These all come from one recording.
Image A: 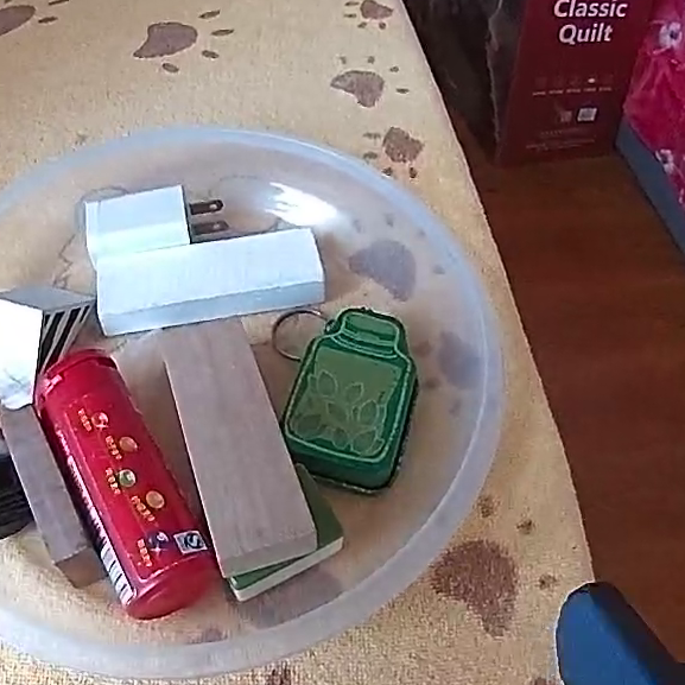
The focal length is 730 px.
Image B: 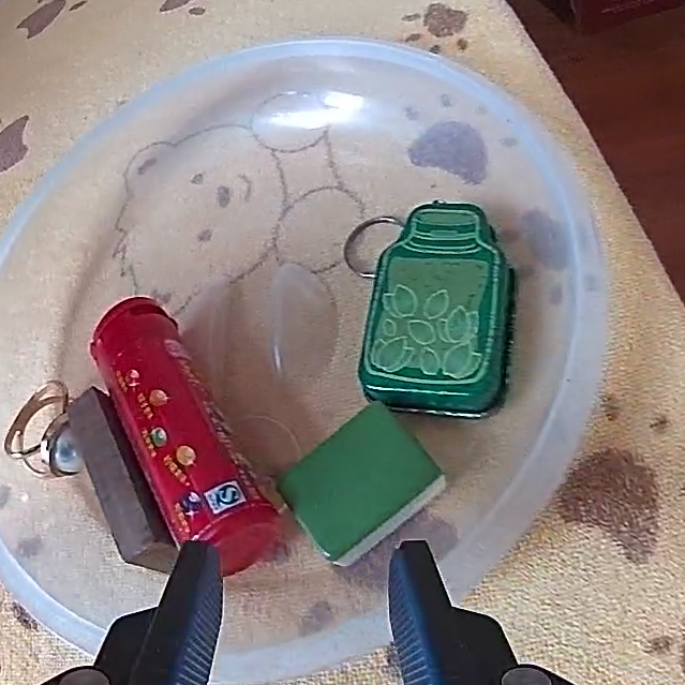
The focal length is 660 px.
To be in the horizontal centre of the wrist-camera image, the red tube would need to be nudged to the right.
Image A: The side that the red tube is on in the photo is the left.
